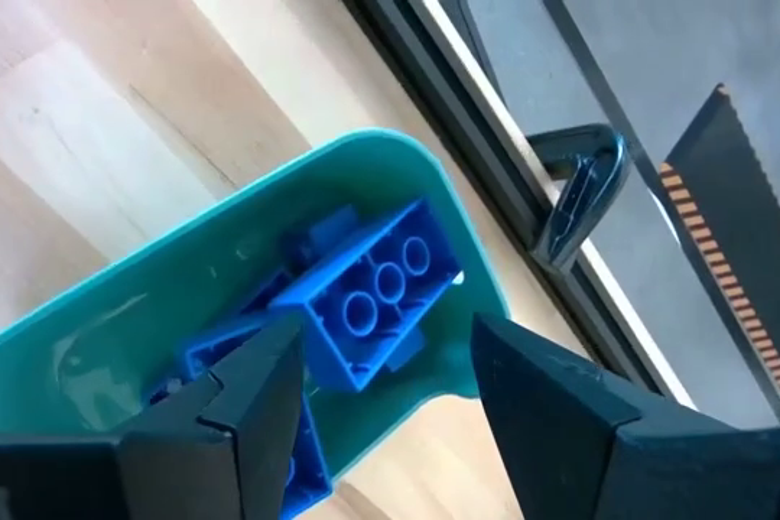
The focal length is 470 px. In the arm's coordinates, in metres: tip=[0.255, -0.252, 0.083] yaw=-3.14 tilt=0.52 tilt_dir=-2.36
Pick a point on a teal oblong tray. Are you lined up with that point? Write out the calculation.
Teal oblong tray: at (85, 358)
Going straight down, the gripper lands at: (350, 318)
Error right in the picture ≈ -0.077 m
Error up in the picture ≈ -0.018 m
Picture right, in the arm's axes = (cos(yaw), sin(yaw)) = (cos(-3.14), sin(-3.14)) = (-1.000, -0.002)
Picture up, in the arm's axes = (-sin(yaw), cos(yaw)) = (0.002, -1.000)
Move = error right × picture right + error up × picture up = -0.077 × (-1.000, -0.002) + (-0.018) × (0.002, -1.000) = (0.077, 0.018) m
New position = tip + move = (0.255, -0.252) + (0.077, 0.018) = (0.332, -0.234) m
Length of the move = √(0.077² + 0.018²) = 0.079 m
Lined up (within 0.02 m)? 0.079 ≥ 0.02, so no
